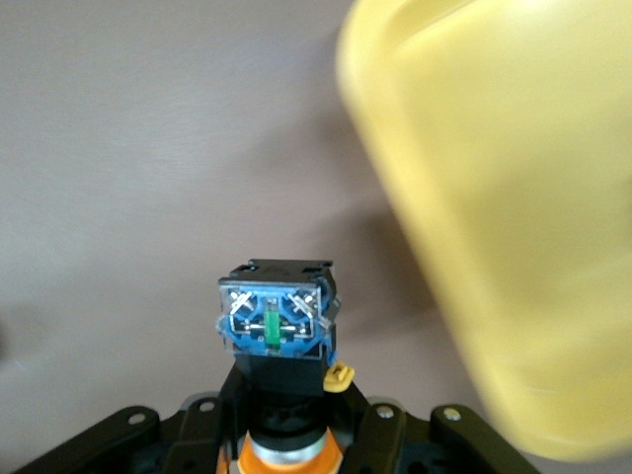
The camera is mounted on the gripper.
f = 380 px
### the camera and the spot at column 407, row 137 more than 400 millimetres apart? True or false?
false

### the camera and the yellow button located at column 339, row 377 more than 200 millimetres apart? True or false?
false

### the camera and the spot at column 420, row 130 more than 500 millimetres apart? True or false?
false

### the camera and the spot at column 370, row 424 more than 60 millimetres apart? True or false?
true

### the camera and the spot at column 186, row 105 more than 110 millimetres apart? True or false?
true

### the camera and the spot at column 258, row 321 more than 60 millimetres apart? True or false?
true

